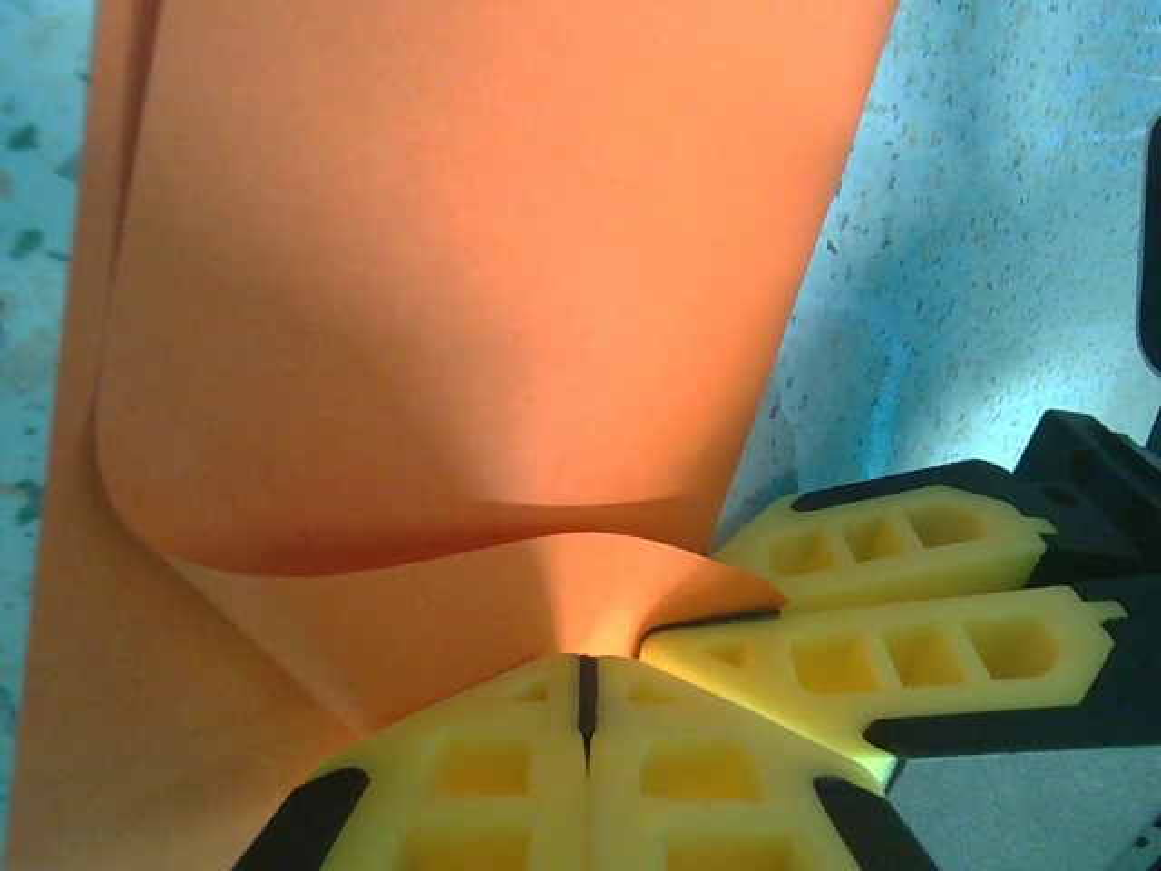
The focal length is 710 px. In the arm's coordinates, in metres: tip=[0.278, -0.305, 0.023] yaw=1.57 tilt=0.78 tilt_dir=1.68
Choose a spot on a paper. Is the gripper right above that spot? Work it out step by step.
Paper: at (456, 273)
Going straight down, the gripper lands at: (552, 666)
Offset right in the picture ~ -0.008 m
Offset up in the picture ~ 0.055 m
Picture right, in the arm's axes = (cos(yaw), sin(yaw)) = (cos(1.57), sin(1.57)) = (0.001, 1.000)
Picture up, in the arm's axes = (-sin(yaw), cos(yaw)) = (-1.000, 0.001)
Move = offset right * picture right + offset up * picture up = -0.008 * (0.001, 1.000) + 0.055 * (-1.000, 0.001) = (-0.055, -0.008) m
New position = tip + move = (0.278, -0.305) + (-0.055, -0.008) = (0.223, -0.313) m
Distance to move = sqrt((-0.055)**2 + (-0.008)**2) = 0.056 m
Lined up (within 0.02 m)? 0.056 >= 0.02, so no
